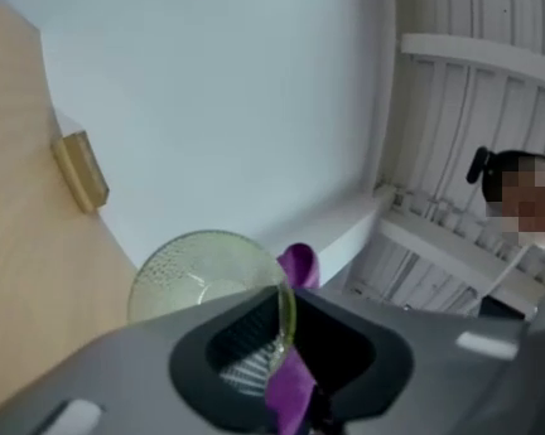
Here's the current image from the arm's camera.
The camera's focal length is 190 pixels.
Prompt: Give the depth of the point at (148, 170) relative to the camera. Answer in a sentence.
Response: The point at (148, 170) appears at a camera distance of 584 millimeters.

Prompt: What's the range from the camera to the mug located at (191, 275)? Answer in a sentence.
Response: The mug located at (191, 275) has a depth from the camera of 124 millimeters.

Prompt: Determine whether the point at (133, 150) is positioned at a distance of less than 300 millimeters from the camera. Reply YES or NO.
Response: NO

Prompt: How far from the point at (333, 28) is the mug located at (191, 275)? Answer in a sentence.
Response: Going straight from the mug located at (191, 275) to the point at (333, 28) covers 1175 millimeters.

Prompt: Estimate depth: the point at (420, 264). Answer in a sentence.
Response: Measured from the camera, the point at (420, 264) is 1734 millimeters away.

